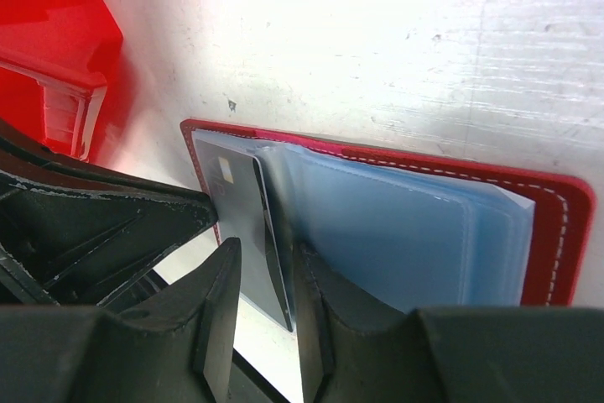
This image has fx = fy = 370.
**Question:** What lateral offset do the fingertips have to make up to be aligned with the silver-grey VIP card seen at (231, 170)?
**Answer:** Left: 0.014 meters.

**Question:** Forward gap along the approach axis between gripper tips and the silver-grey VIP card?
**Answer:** 0.027 meters.

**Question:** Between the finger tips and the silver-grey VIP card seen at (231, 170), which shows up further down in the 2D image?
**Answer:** The finger tips.

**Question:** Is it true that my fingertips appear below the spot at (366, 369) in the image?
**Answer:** No.

